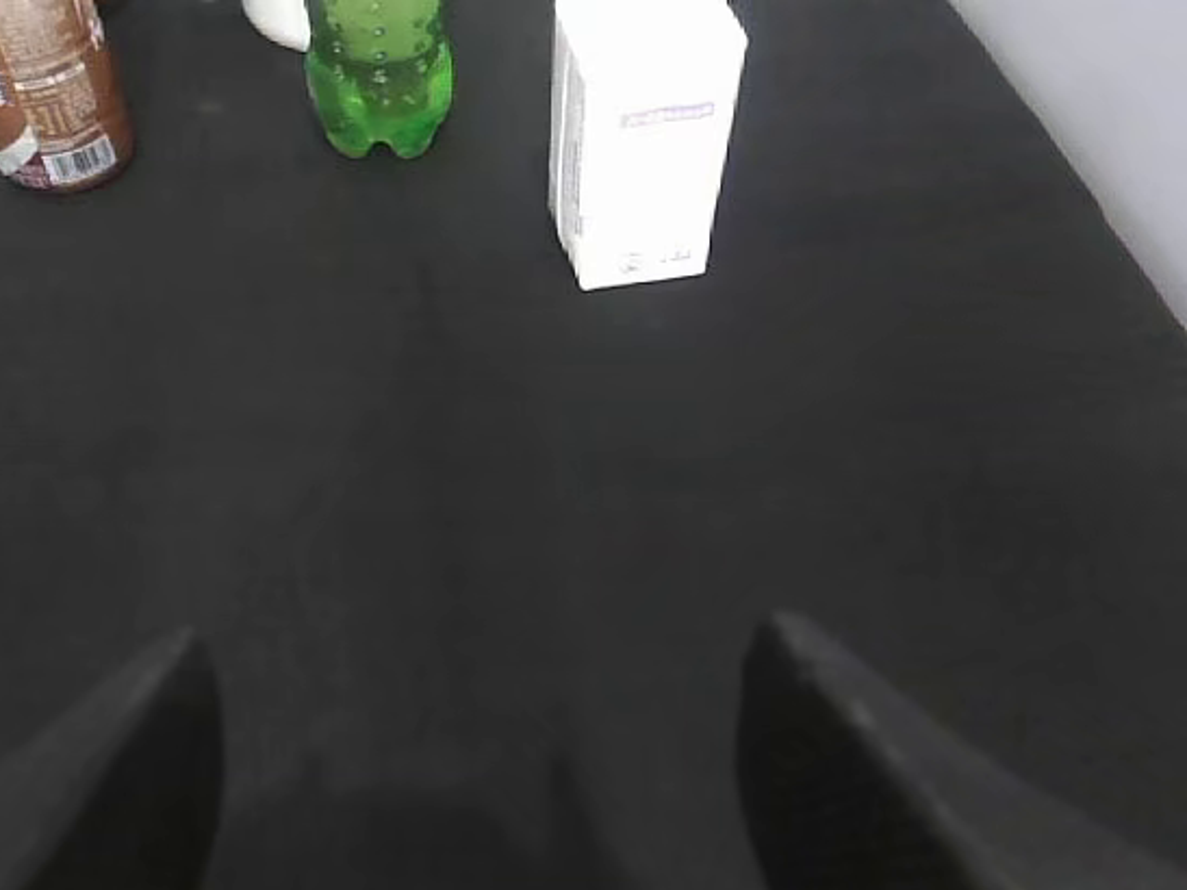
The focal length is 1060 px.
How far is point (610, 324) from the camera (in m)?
0.378
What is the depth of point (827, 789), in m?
0.094
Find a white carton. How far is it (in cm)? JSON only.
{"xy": [645, 87], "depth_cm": 33.3}
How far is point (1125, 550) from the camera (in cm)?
32.7
